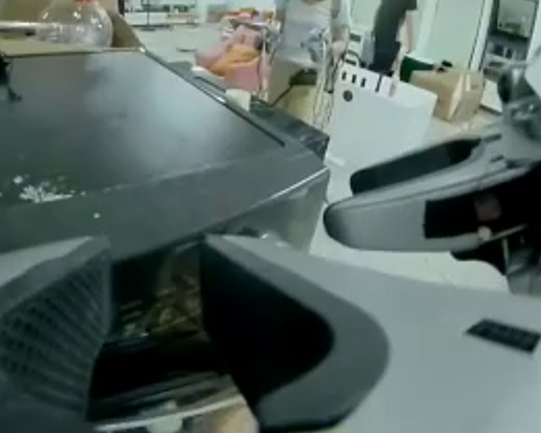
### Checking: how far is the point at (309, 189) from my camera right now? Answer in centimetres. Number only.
31.1

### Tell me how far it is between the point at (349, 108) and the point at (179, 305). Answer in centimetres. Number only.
284.8

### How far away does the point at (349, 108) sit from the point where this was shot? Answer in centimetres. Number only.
280.6

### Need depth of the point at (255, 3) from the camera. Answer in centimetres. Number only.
454.7

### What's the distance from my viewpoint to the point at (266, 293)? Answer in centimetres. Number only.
9.8

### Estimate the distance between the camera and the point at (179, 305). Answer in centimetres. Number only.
25.5

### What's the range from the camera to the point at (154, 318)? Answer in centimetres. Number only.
24.3

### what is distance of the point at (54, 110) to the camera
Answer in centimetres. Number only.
29.3

